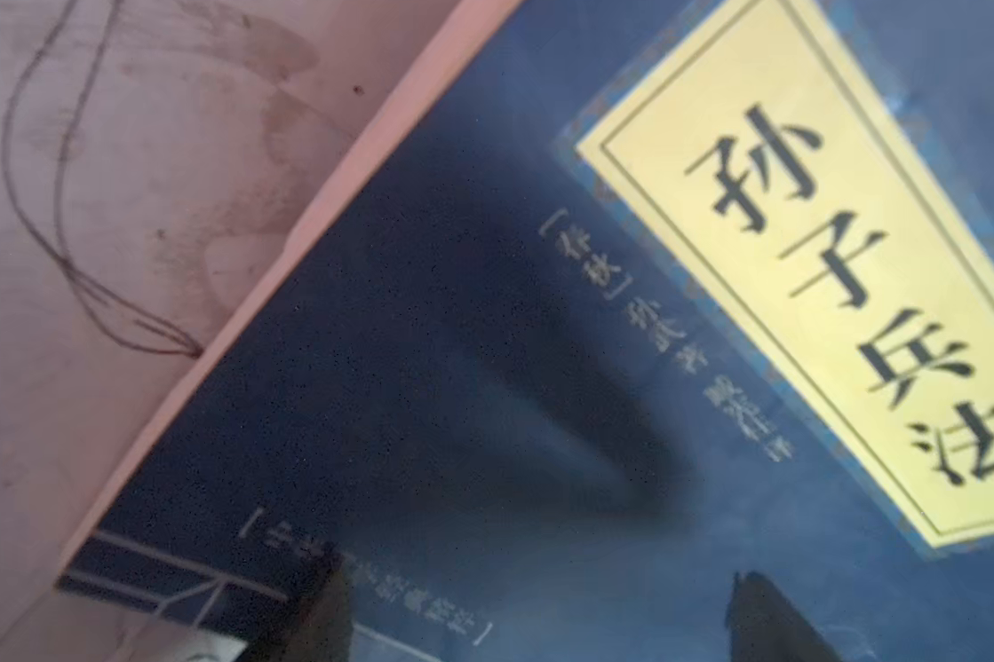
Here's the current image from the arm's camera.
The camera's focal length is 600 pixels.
The yellow label is, relative to the gripper in this image, on the right.
Relative to the gripper, the book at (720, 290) is on the right.
The way the book must go, vertically in the frame, to land at the yellow label is up.
